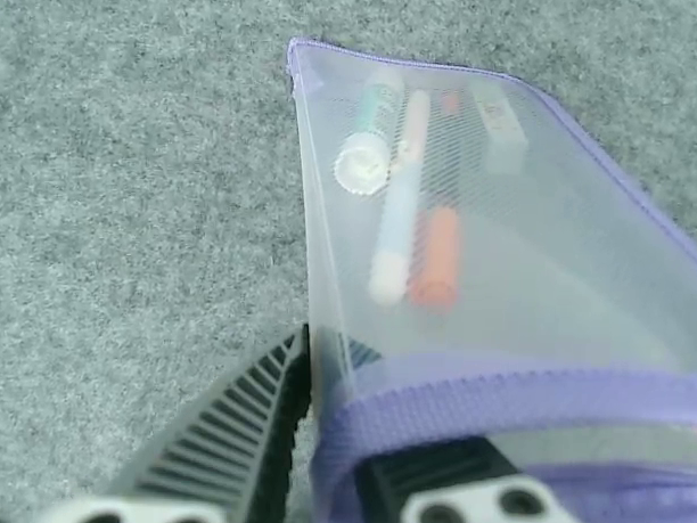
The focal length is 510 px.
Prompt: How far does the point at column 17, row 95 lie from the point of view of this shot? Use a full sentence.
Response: The z-distance from the camera to the point at column 17, row 95 is 24.3 centimeters.

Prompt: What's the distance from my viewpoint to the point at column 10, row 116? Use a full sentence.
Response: In camera coordinates, the point at column 10, row 116 has a depth of 24.3 centimeters.

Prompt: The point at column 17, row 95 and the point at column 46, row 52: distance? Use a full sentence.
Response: The point at column 17, row 95 and the point at column 46, row 52 are 2.4 centimeters apart.

